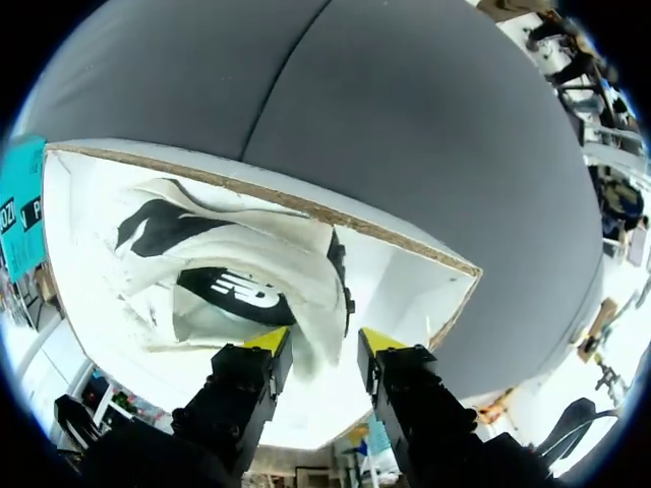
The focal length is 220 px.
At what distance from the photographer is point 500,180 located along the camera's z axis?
0.180 metres

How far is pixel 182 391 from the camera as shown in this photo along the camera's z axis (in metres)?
0.191

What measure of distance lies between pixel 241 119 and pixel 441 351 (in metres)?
0.386

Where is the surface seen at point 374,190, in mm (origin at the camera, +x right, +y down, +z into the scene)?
(42, -51, 179)

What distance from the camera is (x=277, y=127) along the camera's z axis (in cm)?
15.3

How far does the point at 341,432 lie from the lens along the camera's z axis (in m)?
0.164

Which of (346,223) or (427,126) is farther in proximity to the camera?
(427,126)

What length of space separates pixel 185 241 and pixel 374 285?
6.48 inches

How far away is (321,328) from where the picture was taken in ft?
0.324

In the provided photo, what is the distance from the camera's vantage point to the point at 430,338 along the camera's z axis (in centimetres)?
11.5

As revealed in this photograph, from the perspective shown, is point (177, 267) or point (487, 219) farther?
point (487, 219)

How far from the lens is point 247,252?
105 millimetres

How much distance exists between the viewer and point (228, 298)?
0.146 m

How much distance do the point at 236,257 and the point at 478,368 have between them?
0.494m

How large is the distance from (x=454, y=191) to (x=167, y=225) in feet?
0.791

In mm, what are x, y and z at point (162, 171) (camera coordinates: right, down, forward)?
(-68, -33, 66)

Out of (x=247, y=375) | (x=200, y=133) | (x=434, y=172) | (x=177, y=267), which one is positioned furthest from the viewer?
(x=434, y=172)

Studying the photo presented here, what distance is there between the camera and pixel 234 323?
142 mm

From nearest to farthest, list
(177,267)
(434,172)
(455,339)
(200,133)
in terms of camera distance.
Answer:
(177,267)
(200,133)
(434,172)
(455,339)

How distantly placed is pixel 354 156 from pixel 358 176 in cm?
1.8

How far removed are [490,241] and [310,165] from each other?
22.6cm

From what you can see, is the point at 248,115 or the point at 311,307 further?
the point at 248,115

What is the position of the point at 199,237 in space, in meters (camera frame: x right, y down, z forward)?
(-0.063, -0.006, 0.094)
